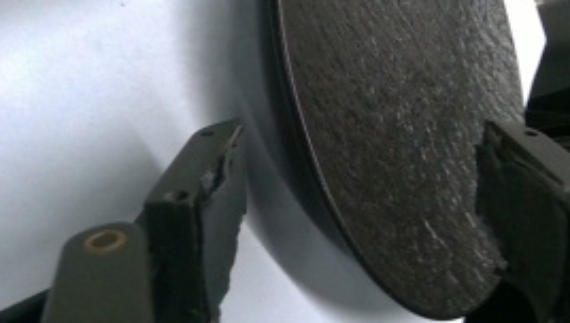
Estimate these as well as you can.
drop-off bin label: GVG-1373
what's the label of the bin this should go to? bin GVG-1373
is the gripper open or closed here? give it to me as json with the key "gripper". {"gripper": "open"}
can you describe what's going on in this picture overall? it's a close-up from a gripper's camera, with a dark, rounded object with a rough, slightly shiny surface between two dark jaws. behind it is a plain pale surface with some soft shadows on it.
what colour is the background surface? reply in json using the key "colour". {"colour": "white"}
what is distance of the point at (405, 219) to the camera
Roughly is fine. Maybe 0.18 metres.
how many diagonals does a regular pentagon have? a regular pentagon has five diagonals.
